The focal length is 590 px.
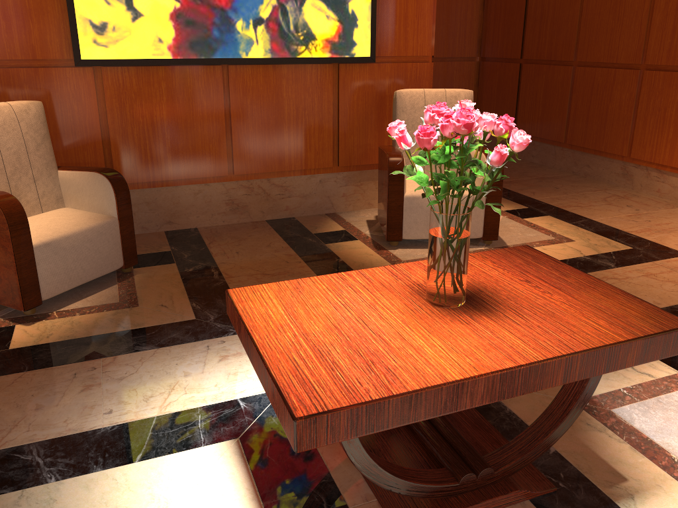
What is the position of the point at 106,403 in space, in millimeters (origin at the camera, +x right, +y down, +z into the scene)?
(-861, 642, 2171)

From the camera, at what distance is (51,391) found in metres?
2.24

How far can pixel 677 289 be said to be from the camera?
10.4 feet

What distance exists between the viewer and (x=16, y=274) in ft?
8.99

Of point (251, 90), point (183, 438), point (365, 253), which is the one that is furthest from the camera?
point (251, 90)

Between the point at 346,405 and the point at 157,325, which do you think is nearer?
the point at 346,405

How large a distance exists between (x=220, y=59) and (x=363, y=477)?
290cm

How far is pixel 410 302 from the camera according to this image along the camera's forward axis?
1.76m

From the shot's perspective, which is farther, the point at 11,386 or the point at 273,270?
the point at 273,270

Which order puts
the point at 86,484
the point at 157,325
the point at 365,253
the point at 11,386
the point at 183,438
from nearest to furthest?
the point at 86,484, the point at 183,438, the point at 11,386, the point at 157,325, the point at 365,253

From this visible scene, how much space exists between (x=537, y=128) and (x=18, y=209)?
519cm

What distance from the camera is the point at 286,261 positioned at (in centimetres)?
357

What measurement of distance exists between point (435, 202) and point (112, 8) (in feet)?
9.28

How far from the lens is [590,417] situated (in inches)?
82.5

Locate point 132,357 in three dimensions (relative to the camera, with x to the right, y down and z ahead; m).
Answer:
(-0.87, 0.54, 2.49)

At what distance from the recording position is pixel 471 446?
5.83 feet

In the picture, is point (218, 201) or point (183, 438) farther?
point (218, 201)

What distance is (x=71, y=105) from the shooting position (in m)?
3.66

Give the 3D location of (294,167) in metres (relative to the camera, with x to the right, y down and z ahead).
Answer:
(-0.32, -0.47, 4.31)

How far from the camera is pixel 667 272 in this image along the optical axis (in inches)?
134

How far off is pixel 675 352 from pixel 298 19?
3161 mm

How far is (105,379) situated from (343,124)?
264 cm

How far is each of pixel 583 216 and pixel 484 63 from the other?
10.4 ft
